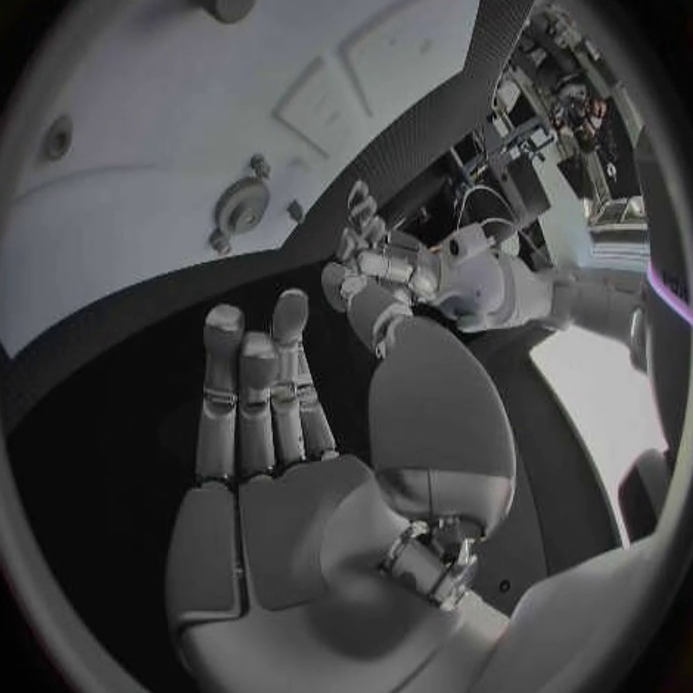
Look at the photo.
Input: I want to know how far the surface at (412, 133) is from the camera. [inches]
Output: 11 in.
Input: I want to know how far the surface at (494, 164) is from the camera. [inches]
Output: 29 in.
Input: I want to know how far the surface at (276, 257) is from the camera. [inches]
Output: 15 in.
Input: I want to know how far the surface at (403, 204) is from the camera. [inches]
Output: 50 in.
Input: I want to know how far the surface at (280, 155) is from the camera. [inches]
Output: 6 in.
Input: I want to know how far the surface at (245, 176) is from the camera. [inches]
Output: 6 in.
